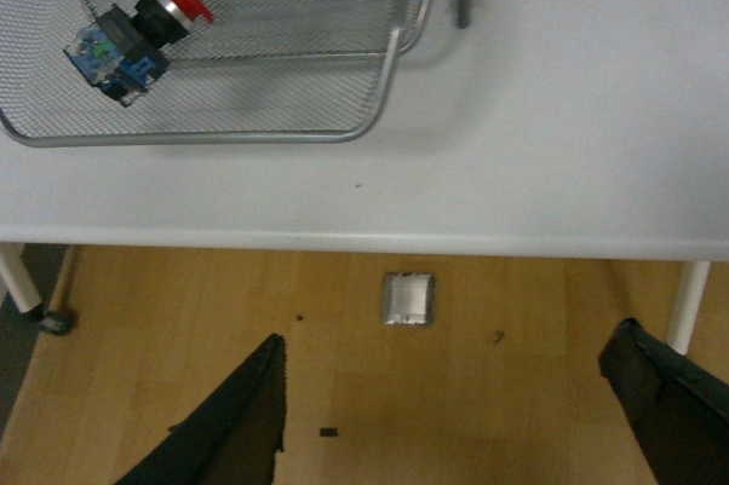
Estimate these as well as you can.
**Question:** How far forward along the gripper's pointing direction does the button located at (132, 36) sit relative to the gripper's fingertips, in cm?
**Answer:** 21.8

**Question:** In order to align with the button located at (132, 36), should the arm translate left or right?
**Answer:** left

